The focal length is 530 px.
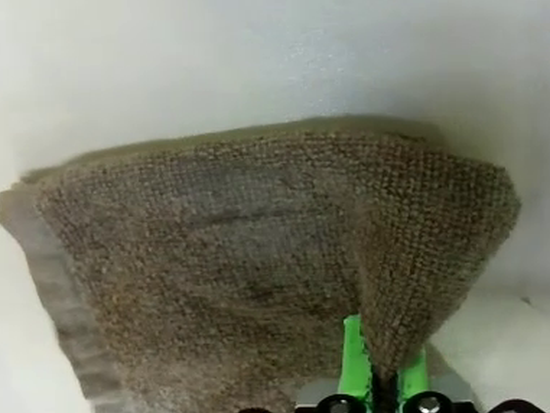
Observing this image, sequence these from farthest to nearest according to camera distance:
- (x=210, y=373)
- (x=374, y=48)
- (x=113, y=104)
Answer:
(x=210, y=373) → (x=113, y=104) → (x=374, y=48)

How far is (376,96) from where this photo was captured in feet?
0.433

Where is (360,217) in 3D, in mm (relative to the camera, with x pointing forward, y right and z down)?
(140, 23, 3)

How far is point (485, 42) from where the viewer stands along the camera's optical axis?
12.1cm

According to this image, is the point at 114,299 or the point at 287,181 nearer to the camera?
the point at 287,181

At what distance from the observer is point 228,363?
0.167 m

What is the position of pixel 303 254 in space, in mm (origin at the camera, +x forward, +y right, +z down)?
(151, 8, 14)

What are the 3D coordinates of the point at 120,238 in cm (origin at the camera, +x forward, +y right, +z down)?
(16.3, -4.9, 1.0)

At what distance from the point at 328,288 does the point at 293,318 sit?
0.015 meters

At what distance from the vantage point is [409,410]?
9.7 cm

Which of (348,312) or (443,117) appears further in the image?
(348,312)

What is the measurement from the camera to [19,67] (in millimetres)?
150

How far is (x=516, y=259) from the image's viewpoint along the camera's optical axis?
0.139 m

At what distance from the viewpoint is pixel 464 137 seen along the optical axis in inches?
5.10

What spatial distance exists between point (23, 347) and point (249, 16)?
6.28 inches

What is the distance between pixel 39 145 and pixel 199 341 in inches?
3.26

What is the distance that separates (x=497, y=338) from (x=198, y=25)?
0.416ft

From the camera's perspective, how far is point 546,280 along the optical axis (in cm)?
13.9

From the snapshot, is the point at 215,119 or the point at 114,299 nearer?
the point at 215,119

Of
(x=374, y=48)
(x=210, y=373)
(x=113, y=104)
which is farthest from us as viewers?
(x=210, y=373)

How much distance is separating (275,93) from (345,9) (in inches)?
1.14

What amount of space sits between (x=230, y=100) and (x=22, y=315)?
0.124 m

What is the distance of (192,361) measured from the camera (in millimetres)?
170
